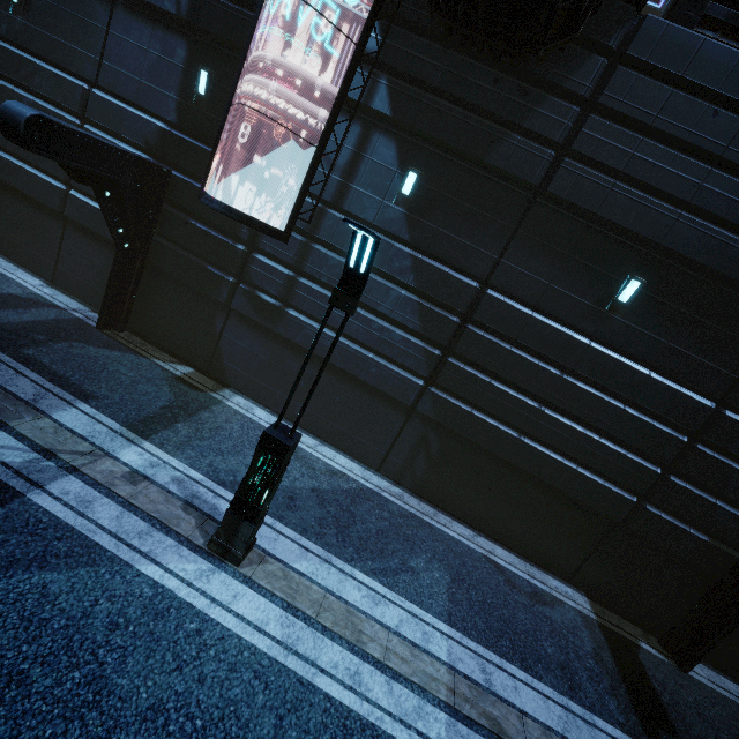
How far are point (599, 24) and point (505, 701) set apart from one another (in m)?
12.9

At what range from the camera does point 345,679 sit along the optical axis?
536 cm

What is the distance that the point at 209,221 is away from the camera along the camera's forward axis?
10.1m

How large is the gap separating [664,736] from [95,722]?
382 inches

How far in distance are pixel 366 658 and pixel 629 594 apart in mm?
8271

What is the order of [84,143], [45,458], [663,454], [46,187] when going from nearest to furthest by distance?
1. [45,458]
2. [84,143]
3. [663,454]
4. [46,187]

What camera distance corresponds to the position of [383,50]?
331 inches

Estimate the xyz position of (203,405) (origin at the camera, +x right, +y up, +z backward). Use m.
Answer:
(-4.40, -0.97, -9.80)

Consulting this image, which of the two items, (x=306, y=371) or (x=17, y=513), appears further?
(x=306, y=371)

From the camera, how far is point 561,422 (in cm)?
919

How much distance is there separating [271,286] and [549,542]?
405 inches

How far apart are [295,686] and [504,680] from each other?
155 inches

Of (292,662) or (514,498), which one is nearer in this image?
(292,662)

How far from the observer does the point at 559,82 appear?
782 centimetres

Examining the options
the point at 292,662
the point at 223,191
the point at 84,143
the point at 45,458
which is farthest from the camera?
the point at 223,191

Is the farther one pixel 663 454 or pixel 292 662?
pixel 663 454

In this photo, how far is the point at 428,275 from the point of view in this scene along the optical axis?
917 centimetres

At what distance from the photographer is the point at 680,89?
758 centimetres

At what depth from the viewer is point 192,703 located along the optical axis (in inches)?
171

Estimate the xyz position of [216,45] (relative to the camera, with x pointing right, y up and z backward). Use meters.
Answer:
(-3.88, 8.21, -9.37)

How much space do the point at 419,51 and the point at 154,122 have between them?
7102 mm

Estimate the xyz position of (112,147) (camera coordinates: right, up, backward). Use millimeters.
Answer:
(-5763, 4986, -8289)

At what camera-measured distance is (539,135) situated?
8.10m
